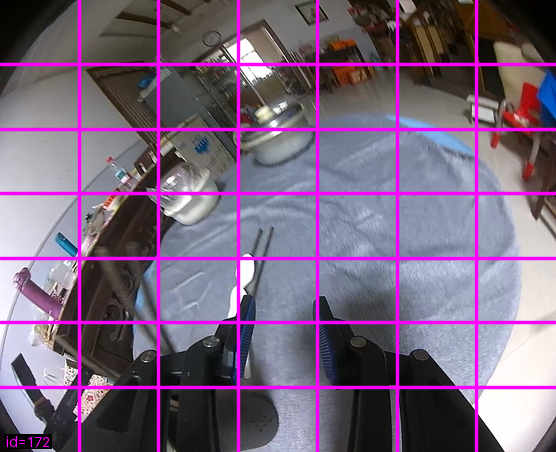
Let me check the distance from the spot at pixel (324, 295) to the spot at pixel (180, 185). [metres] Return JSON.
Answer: {"answer_m": 0.460}
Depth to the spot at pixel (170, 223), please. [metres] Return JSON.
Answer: {"answer_m": 0.759}
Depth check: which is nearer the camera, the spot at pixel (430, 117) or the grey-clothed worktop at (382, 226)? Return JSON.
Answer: {"answer": "grey-clothed worktop at (382, 226)"}
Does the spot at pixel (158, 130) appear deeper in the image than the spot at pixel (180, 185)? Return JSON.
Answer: {"answer": true}
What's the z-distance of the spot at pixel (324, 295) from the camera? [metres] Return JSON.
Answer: {"answer_m": 0.253}
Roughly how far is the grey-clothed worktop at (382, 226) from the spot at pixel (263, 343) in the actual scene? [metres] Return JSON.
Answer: {"answer_m": 0.220}
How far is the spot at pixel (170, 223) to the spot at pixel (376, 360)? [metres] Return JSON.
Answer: {"answer_m": 0.854}
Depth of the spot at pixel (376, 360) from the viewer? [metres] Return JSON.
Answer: {"answer_m": 0.060}
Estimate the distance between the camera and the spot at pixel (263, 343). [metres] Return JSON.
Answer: {"answer_m": 0.252}
